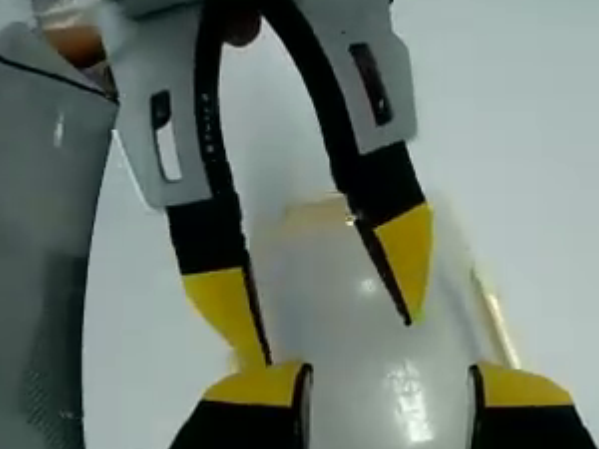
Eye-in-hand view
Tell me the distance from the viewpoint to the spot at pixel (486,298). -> About 23.5 cm
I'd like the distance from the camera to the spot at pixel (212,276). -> About 13.3 cm
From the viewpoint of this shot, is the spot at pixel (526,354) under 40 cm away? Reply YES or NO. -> YES
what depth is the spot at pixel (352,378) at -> About 23.2 cm
